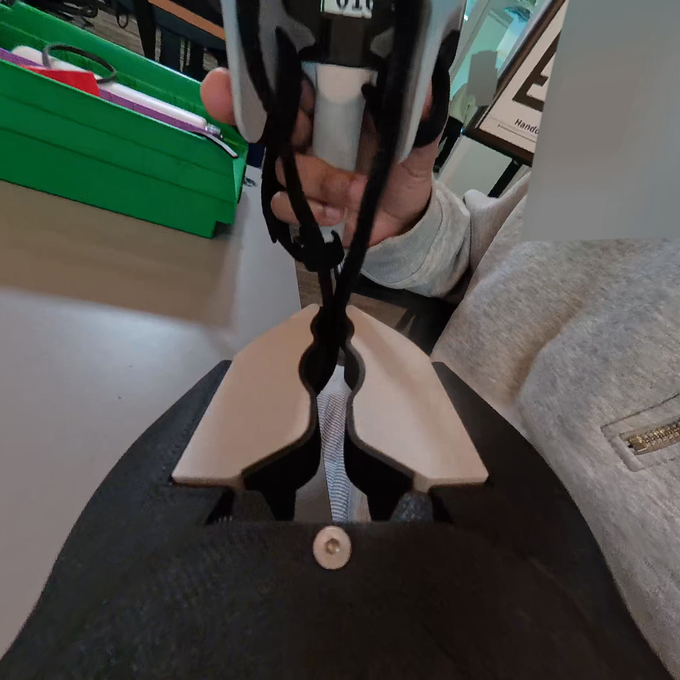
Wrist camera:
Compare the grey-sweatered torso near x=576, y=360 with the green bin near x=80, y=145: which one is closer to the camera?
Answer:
It's the grey-sweatered torso.
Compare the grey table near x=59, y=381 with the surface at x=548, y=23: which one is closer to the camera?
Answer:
It's the grey table near x=59, y=381.
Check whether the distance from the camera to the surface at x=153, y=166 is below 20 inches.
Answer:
yes
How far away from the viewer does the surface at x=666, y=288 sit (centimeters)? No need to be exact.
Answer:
Its depth is about 17 centimeters.
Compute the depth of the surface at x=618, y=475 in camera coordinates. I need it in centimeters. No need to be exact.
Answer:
17 centimeters.
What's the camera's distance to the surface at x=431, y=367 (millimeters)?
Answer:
I'd say 92 millimeters.
